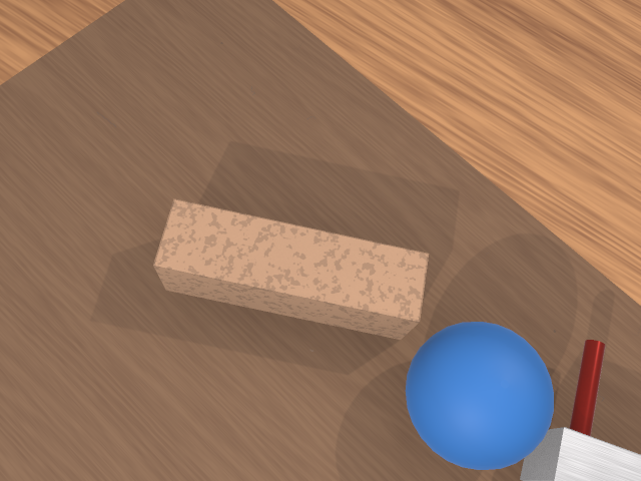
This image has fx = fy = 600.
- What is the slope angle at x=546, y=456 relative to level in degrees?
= 90
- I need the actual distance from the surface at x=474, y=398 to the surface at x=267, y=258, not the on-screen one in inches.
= 4
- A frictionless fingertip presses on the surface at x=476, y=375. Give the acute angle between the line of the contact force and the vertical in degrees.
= 23
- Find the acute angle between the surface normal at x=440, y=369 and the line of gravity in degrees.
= 50
